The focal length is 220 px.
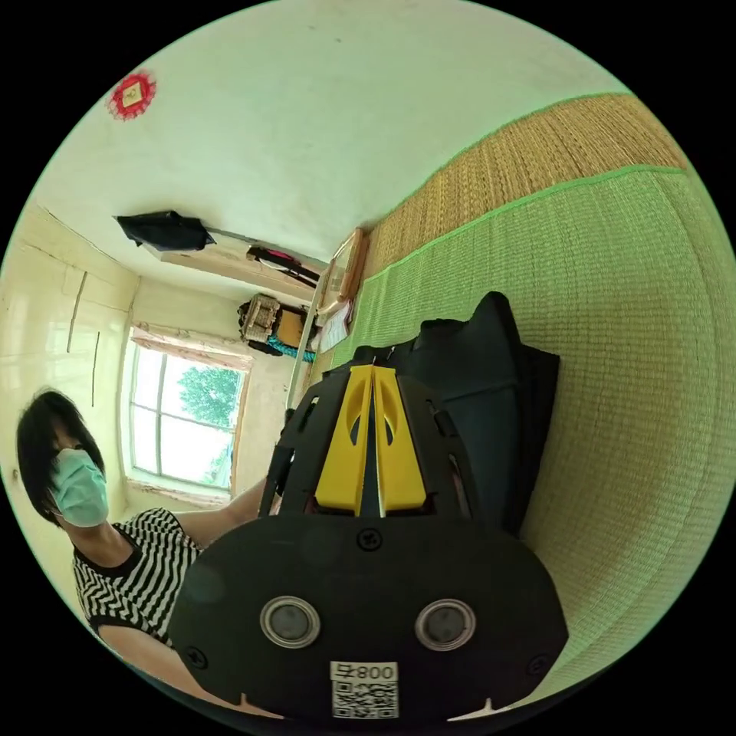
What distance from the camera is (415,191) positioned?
0.686m

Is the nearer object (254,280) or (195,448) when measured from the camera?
(254,280)

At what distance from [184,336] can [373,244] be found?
3994mm

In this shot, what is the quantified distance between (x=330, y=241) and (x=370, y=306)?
0.787m

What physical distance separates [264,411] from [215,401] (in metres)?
1.067

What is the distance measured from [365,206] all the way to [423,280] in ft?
2.208

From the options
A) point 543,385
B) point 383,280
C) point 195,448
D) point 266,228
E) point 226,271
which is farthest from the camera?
point 195,448

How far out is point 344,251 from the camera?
45.76 inches

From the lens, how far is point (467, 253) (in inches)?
16.52

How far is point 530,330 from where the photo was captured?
27.9 cm

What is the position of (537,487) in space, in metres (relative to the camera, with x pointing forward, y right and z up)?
(0.215, 0.227, -0.153)

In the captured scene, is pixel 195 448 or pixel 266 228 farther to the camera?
pixel 195 448

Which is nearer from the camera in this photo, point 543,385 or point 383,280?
point 543,385

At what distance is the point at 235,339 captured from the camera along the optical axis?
137.56 inches

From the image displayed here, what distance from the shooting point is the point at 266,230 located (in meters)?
1.190

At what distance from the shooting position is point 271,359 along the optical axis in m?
3.850

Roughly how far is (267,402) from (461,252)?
4208 mm

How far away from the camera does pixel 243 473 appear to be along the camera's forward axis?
373.6 centimetres

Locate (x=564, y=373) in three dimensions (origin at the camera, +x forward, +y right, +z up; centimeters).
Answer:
(22.1, 26.3, 0.1)

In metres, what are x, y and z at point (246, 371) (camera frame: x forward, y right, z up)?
(3.647, -2.345, 0.054)

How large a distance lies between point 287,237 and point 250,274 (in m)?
1.501

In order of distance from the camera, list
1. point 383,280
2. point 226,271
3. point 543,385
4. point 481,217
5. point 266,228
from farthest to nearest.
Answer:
point 226,271
point 266,228
point 383,280
point 481,217
point 543,385

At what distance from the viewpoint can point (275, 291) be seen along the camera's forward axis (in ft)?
8.669
